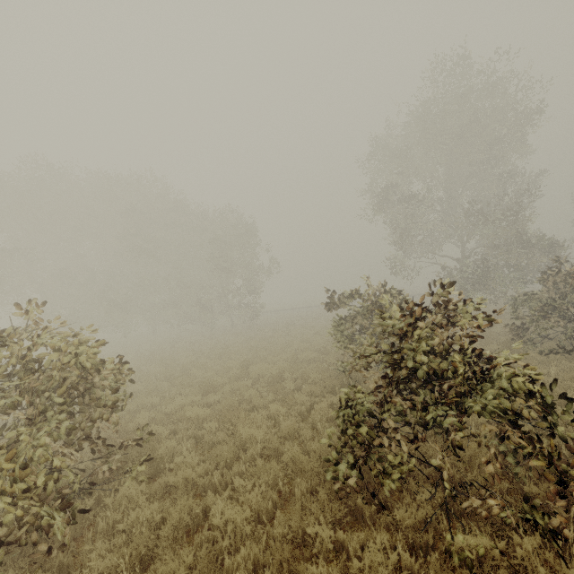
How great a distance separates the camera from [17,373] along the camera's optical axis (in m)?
4.97

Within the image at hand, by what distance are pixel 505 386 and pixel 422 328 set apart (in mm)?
1127

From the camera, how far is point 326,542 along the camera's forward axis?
3949 millimetres

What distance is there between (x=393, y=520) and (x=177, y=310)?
26272 mm

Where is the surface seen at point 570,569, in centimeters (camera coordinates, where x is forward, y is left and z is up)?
(307, -304, -303)

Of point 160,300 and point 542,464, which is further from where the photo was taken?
point 160,300

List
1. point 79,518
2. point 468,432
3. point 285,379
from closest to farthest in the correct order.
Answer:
point 79,518
point 468,432
point 285,379

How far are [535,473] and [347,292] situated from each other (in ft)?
22.6

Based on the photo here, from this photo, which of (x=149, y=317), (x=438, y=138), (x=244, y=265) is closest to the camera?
(x=438, y=138)

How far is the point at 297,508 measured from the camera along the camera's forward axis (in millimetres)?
4230

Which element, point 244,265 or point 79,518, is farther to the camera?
point 244,265

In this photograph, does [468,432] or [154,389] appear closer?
[468,432]

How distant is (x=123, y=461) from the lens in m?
5.82

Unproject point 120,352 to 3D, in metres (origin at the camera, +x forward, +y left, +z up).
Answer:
(21.36, 12.38, -4.91)

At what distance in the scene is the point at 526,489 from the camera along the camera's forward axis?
4.20 metres

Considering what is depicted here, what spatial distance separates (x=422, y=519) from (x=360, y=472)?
1243mm

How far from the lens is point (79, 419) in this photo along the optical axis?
16.7ft

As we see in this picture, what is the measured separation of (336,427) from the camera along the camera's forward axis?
7578 mm

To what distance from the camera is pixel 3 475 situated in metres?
3.73

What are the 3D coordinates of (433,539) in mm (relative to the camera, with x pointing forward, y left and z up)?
(4094, -2092, -3601)

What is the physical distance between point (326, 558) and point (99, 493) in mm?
4442

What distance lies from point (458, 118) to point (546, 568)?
22.2 meters

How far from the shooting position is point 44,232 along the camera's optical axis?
25531 mm
